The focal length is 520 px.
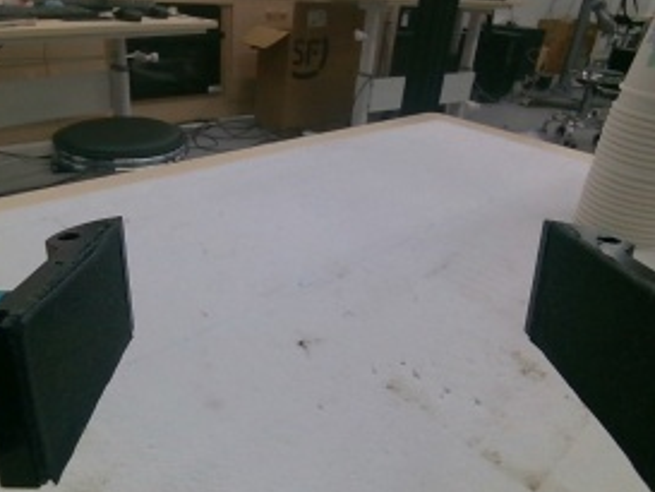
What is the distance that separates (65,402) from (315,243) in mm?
305

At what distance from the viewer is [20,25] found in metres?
1.18

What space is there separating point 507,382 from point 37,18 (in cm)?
150.9

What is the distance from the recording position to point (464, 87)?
2673 mm

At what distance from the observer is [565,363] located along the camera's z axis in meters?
0.10

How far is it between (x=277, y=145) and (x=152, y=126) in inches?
32.74

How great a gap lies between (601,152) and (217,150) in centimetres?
221.6

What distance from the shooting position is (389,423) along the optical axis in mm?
232

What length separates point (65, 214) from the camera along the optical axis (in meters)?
0.37

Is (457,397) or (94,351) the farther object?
(457,397)

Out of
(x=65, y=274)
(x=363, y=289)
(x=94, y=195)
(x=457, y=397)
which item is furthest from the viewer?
(x=94, y=195)

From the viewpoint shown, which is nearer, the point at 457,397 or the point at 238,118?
the point at 457,397

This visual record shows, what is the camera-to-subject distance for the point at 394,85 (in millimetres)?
2263

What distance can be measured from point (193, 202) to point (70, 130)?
969 millimetres

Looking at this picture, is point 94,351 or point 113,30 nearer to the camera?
point 94,351

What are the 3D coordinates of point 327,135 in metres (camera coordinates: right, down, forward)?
(-0.001, -0.134, 0.634)

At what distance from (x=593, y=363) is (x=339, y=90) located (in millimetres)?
2833

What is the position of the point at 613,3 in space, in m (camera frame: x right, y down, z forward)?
(1.978, -1.691, 3.769)

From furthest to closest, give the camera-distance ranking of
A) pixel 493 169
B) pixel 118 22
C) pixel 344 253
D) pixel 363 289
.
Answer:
1. pixel 118 22
2. pixel 493 169
3. pixel 344 253
4. pixel 363 289

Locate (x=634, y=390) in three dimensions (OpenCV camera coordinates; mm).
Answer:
(45, 21, 80)

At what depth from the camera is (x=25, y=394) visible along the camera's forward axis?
65 millimetres

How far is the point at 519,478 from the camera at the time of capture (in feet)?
0.70

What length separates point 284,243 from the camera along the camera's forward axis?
0.37m
